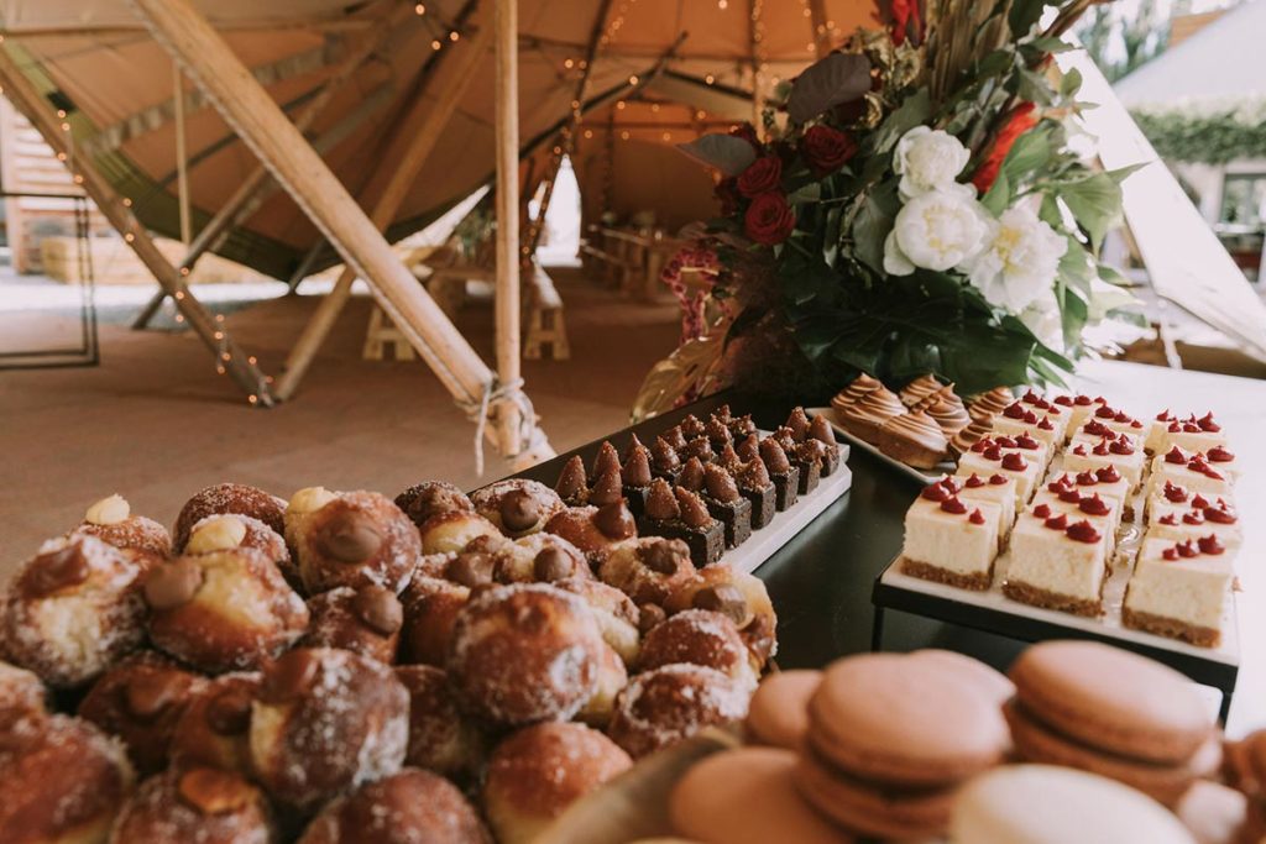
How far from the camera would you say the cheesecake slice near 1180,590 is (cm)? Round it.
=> 54
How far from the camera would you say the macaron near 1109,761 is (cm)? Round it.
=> 30
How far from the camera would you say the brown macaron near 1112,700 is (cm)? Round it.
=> 31
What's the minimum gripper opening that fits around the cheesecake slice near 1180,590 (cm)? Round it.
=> 5
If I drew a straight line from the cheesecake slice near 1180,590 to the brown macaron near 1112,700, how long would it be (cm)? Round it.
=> 26
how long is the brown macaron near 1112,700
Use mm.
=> 49
